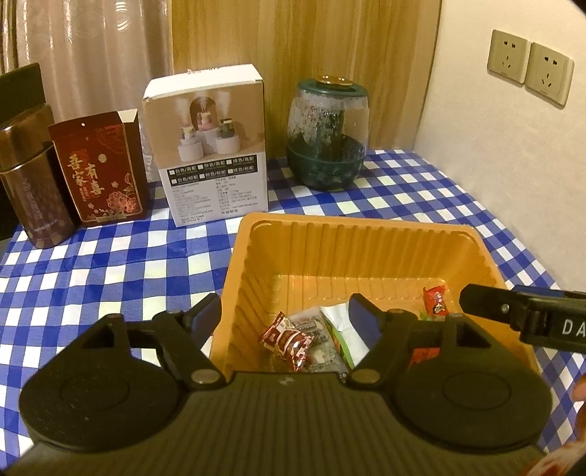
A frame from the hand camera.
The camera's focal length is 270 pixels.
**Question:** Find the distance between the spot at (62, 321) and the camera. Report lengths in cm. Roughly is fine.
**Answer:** 22 cm

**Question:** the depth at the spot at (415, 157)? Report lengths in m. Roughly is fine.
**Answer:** 0.55 m

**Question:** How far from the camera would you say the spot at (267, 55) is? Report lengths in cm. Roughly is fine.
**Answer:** 36 cm

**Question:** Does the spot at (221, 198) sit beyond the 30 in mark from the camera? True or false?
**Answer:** false

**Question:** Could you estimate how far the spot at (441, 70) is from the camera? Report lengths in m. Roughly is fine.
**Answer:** 0.44 m

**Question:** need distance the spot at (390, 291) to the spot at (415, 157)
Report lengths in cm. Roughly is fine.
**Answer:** 39 cm

